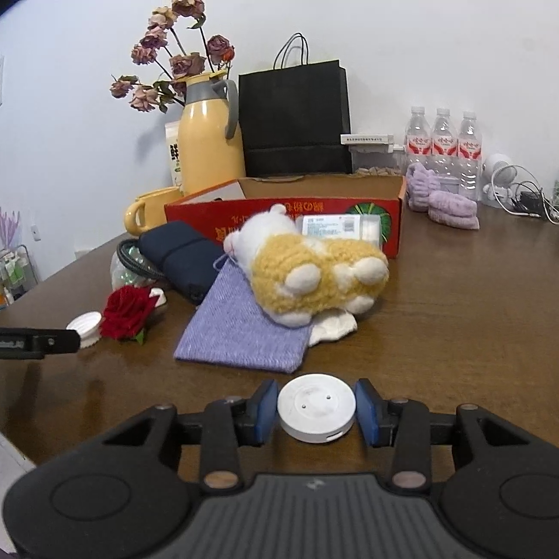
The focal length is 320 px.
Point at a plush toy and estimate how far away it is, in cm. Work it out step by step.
Position in the image: (316, 275)
Opposite edges: (278, 323), (315, 238)
Span in the image = √((315 − 278)² + (323 − 238)²) = 93 px
Real span ≈ 6.4 cm
Distance from the camera = focal length × real span ÷ span in the image = 320 × 6.4 ÷ 93 = 22.0 cm
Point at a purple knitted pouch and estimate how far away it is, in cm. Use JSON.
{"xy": [243, 331], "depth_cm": 22.7}
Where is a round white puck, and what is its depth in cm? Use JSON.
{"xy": [316, 406], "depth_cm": 14.0}
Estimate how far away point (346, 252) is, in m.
0.223
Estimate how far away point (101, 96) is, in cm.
75.0
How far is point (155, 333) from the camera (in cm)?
25.1
